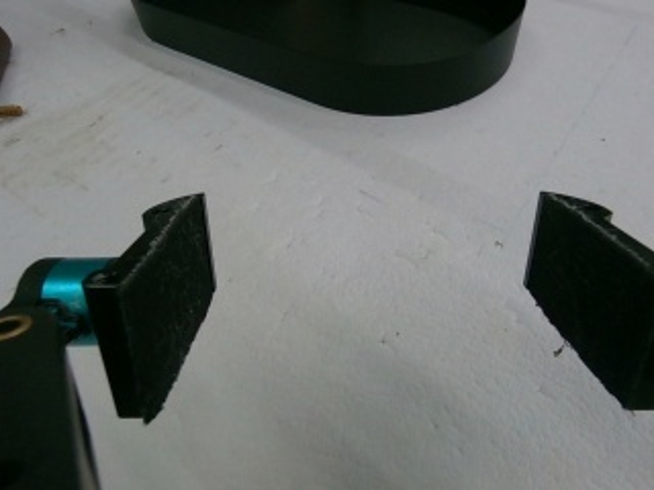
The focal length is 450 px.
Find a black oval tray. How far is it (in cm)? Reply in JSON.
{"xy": [362, 70], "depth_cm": 22.2}
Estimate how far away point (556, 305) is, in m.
0.10
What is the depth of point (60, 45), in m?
0.33
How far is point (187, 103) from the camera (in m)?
0.27
